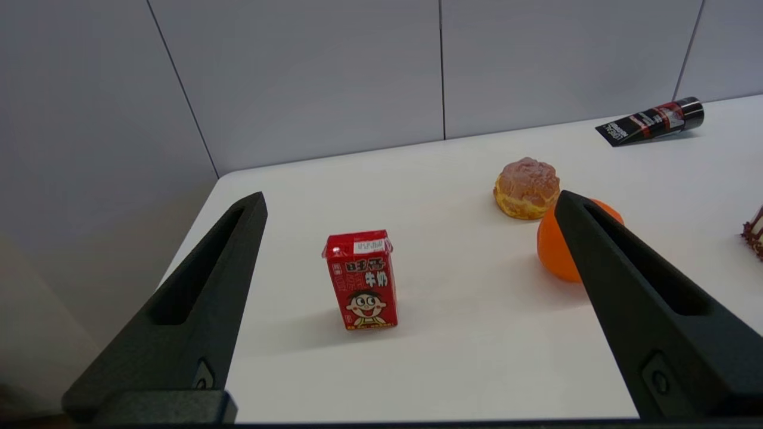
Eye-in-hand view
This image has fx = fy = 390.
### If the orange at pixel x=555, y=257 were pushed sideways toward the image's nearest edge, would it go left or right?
Right

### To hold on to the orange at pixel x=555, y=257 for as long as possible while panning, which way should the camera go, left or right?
Right

